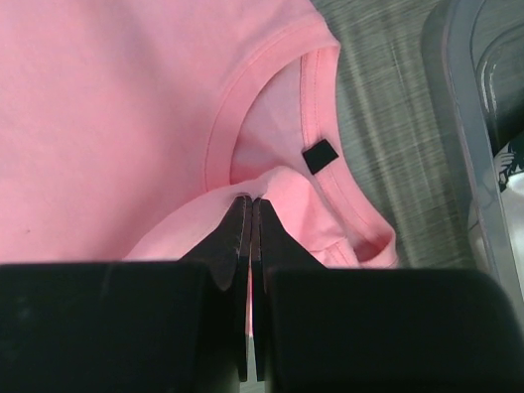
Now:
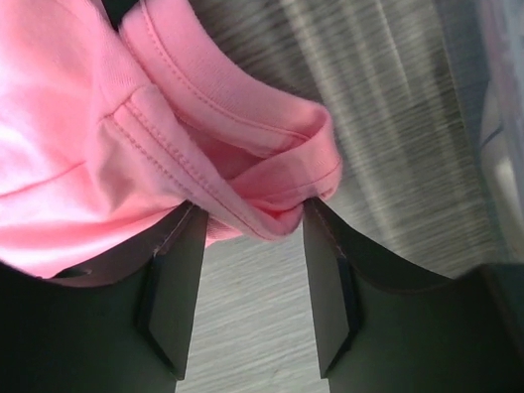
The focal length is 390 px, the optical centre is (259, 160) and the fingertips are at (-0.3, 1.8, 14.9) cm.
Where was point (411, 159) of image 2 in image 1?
[431, 234]
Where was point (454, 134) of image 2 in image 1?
[453, 222]
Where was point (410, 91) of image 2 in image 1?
[432, 201]
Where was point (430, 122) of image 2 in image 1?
[441, 216]
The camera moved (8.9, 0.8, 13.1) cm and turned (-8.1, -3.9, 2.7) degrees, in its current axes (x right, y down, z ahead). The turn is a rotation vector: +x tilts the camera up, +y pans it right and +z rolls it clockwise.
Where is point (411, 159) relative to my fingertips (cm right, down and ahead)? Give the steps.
Match in image 1: (431, 234)
Lens distortion: small
Without the rotation = (431, 234) rotated by (8.1, 3.9, -2.7) degrees = (463, 171)
Shift in x = 463 - 411 = 52 px
Pixels from centre = 463 - 259 = 204 px
Depth = (focal length * move right - pixels from centre * move ahead) / shift = (390 * 8.9 - 204 * 13.1) / 52 = (3471 - 2672.4) / 52 = 798.6 / 52 = 15.4 cm
Right of the camera = (x - centre x) * depth / focal length = (411 - 259) * 15.4 / 390 = 6.0 cm
Down from the camera = (y - centre y) * depth / focal length = (159 - 160) * 15.4 / 390 = 0.0 cm
From the fingertips = (right, down, depth) - fingertips = (6.0, 0.0, 15.4) - (-0.3, 1.8, 14.9) = (6.3, -1.8, 0.5) cm
Would closing now pinch that exact spot? no
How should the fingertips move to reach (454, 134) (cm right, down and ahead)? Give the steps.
Match in image 1: (453, 222)
Lens distortion: small, but the shift is too small to rely on once the turn is undone
Depth ~ 14.4 cm
Right of the camera = (x - centre x) * depth / focal length = (454 - 259) * 14.4 / 390 = 7.2 cm
Down from the camera = (y - centre y) * depth / focal length = (134 - 160) * 14.4 / 390 = -1.0 cm
From the fingertips = (right, down, depth) - fingertips = (7.2, -1.0, 14.4) - (-0.3, 1.8, 14.9) = (7.5, -2.8, -0.5) cm
Would closing now pinch that exact spot? no
